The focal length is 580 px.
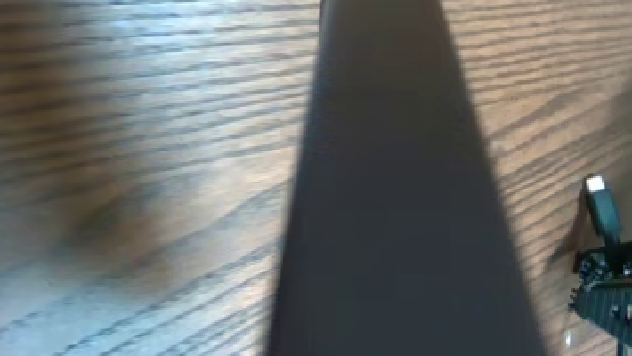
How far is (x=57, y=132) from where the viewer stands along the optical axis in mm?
144

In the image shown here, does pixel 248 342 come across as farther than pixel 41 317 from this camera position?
Yes

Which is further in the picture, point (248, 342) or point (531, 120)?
point (531, 120)

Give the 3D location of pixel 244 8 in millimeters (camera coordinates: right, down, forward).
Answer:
(-20, -47, 159)

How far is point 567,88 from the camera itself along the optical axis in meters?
0.245

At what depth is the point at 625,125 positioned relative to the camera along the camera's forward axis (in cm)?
27.8

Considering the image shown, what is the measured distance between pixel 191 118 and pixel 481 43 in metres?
0.113

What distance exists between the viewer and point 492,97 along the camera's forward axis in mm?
221

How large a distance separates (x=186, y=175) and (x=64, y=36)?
0.160ft

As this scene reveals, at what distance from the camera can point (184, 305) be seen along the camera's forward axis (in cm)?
17.9

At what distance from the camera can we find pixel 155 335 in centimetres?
17.7

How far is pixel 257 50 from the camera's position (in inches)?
6.49

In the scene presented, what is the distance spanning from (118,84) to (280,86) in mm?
47

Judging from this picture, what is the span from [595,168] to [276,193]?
0.570 ft

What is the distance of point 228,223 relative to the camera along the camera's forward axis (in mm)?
178

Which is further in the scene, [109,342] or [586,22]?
[586,22]

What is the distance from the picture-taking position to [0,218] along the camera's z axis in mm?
144

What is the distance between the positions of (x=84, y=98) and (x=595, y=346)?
30.7cm

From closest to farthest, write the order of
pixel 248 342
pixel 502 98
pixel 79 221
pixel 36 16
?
1. pixel 36 16
2. pixel 79 221
3. pixel 248 342
4. pixel 502 98

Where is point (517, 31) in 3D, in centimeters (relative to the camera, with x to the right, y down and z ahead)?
(7.8, -5.7, 21.8)

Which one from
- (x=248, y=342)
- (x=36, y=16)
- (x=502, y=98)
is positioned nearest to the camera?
(x=36, y=16)

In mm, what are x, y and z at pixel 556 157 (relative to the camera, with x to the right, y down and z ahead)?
(108, -9, 255)
